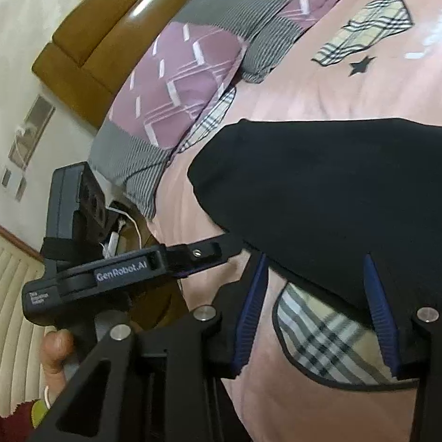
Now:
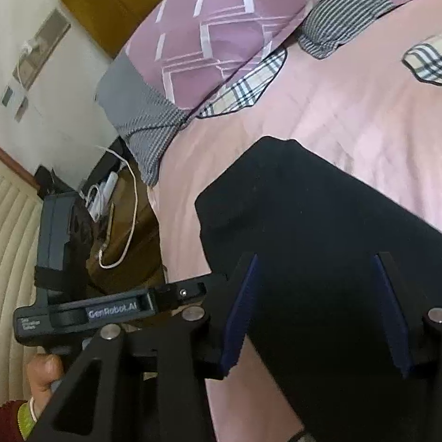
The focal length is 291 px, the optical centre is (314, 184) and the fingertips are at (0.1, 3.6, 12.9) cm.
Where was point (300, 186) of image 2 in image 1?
[254, 144]
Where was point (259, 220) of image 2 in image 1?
[232, 175]
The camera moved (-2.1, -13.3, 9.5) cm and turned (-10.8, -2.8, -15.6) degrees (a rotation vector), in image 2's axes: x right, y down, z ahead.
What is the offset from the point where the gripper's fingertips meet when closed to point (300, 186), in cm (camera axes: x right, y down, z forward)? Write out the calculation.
Same point in image 1: (254, 144)
Lens distortion: small
Without the rotation = (254, 144) rotated by (10.8, 2.8, 15.6) degrees = (287, 73)
Disparity in y = 73 - 186 = -113 px
Pixels from centre = 73 - 184 = -111 px
Depth = (focal length * move down - pixels from centre * move ahead) / disparity = (291 * (-13.3) - (-111) * 9.5) / (-113) = (-3870.3 - (-1054.5)) / (-113) = -2815.8 / (-113) = 24.9 cm
Right of the camera = (x - centre x) * depth / focal length = (300 - 314) * 24.9 / 291 = -1.2 cm
Down from the camera = (y - centre y) * depth / focal length = (186 - 184) * 24.9 / 291 = 0.2 cm
From the fingertips = (right, down, depth) - fingertips = (-1.2, 0.2, 24.9) - (0.1, 3.6, 12.9) = (-1.3, -3.4, 12.0) cm
Between the fingers? no
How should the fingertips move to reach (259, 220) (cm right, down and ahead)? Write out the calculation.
Same point in image 1: (232, 175)
Lens distortion: small
Without the rotation = (232, 175) rotated by (10.8, 2.8, 15.6) degrees = (258, 100)
Disparity in y = 100 - 220 = -120 px
Pixels from centre = 100 - 184 = -84 px
Depth = (focal length * move down - pixels from centre * move ahead) / disparity = (291 * (-13.3) - (-84) * 9.5) / (-120) = (-3870.3 - (-798)) / (-120) = -3072.3 / (-120) = 25.6 cm
Right of the camera = (x - centre x) * depth / focal length = (259 - 314) * 25.6 / 291 = -4.8 cm
Down from the camera = (y - centre y) * depth / focal length = (220 - 184) * 25.6 / 291 = 3.2 cm
From the fingertips = (right, down, depth) - fingertips = (-4.8, 3.2, 25.6) - (0.1, 3.6, 12.9) = (-4.9, -0.4, 12.7) cm
Between the fingers? no
